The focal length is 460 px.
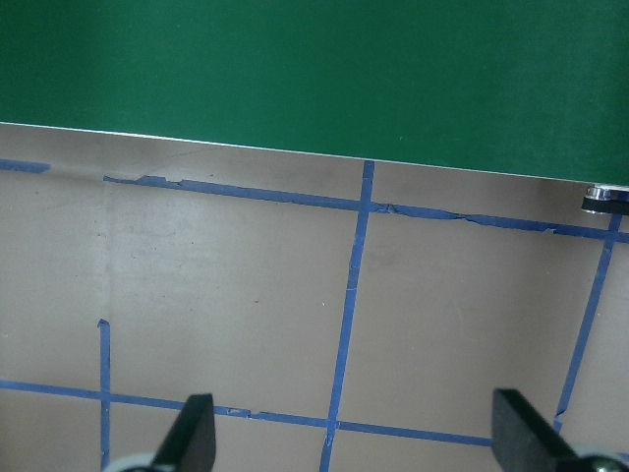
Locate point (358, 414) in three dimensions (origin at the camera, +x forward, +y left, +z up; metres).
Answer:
(0.487, -0.044, -0.190)

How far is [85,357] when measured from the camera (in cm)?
48.1

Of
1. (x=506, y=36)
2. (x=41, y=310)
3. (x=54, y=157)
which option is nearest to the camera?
(x=506, y=36)

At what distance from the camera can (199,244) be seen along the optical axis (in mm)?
449

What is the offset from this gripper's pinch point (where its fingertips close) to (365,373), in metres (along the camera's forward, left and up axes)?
(0.315, -0.039, -0.085)

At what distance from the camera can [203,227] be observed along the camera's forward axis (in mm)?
444

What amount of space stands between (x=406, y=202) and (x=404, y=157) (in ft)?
0.292

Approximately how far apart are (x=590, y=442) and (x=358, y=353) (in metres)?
0.271

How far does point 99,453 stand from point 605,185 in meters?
0.567

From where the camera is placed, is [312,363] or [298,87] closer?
[298,87]

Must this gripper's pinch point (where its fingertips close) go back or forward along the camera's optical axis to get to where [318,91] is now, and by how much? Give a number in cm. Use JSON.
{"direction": "forward", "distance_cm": 18.1}

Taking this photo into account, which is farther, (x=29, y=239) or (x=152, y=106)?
(x=29, y=239)

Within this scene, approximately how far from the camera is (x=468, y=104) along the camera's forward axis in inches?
13.38

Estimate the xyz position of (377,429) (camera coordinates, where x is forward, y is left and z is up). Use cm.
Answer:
(49.1, -6.6, -20.7)

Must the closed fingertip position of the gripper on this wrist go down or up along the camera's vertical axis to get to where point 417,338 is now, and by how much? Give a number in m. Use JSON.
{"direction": "down", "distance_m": 0.047}

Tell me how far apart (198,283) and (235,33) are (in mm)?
239

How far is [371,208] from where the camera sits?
17.14 inches

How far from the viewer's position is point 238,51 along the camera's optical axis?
336 mm

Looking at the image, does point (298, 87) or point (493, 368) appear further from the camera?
point (493, 368)

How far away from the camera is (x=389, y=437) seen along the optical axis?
49.3cm

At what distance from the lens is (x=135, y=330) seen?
0.472m

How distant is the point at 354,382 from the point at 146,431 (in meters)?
0.235

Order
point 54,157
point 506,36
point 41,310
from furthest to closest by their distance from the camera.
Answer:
point 41,310 > point 54,157 > point 506,36

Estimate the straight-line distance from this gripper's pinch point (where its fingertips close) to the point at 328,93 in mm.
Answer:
244

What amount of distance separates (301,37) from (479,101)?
139mm

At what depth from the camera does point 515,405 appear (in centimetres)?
13.1

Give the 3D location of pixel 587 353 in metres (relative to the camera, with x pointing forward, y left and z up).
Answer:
(0.463, -0.275, -0.119)
